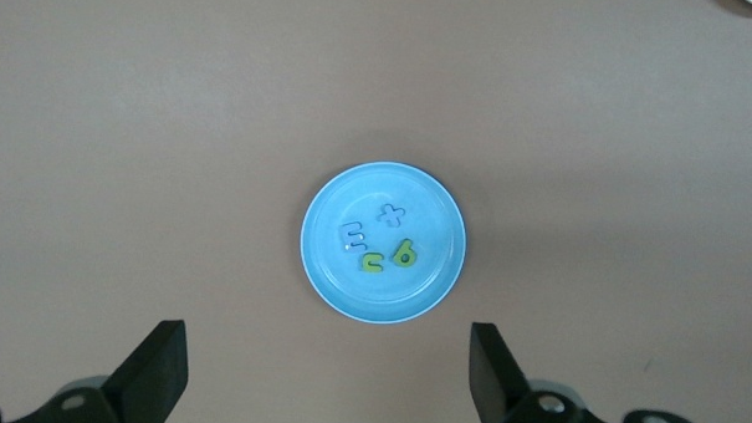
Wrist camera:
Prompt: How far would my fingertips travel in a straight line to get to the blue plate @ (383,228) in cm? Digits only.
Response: 43.9

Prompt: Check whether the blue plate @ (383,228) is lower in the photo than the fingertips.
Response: no

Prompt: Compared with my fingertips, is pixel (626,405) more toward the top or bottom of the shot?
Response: bottom

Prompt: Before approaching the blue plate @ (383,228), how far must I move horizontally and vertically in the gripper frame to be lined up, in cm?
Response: right: 4.1, down: 5.1

